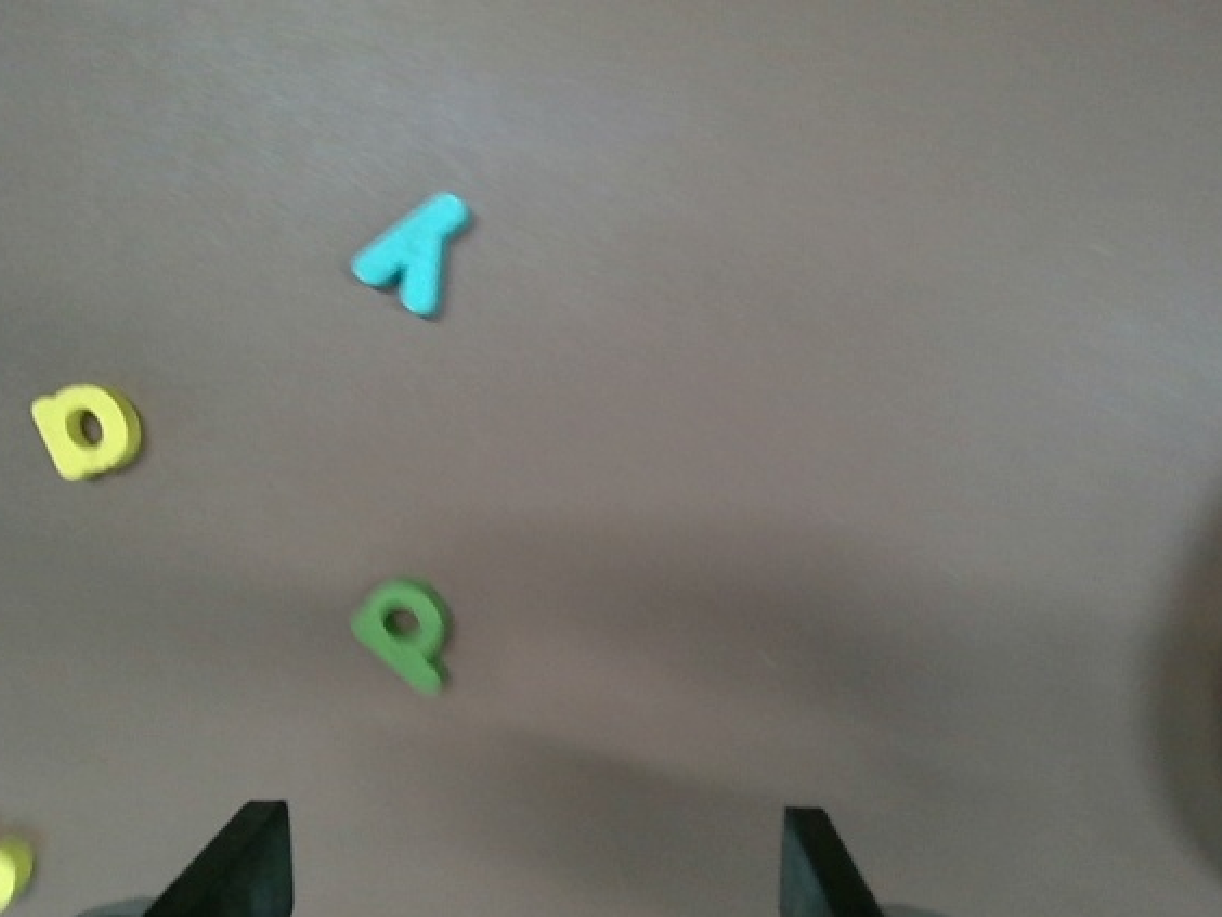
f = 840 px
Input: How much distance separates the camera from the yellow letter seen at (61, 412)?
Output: Its depth is about 23.8 cm.
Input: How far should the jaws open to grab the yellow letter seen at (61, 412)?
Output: Around 2.8 cm across.
